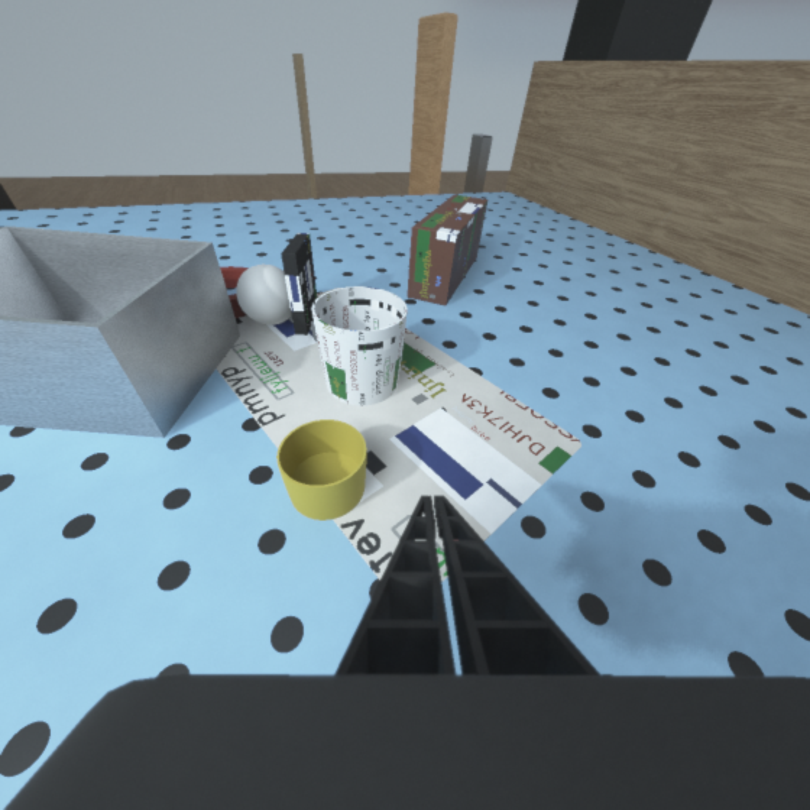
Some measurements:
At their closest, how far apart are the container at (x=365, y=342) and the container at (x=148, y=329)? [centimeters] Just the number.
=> 10.8
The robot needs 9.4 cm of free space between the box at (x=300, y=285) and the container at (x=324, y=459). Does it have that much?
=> Yes.
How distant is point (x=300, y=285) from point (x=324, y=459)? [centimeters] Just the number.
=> 19.9
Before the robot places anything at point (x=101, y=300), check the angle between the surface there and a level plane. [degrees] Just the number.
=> 90
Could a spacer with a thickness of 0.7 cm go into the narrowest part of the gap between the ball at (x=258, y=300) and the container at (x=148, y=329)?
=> Yes.
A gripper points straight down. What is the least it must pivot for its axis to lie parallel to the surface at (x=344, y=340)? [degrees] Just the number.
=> 2
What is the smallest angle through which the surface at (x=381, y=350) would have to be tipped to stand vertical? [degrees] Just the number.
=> 3
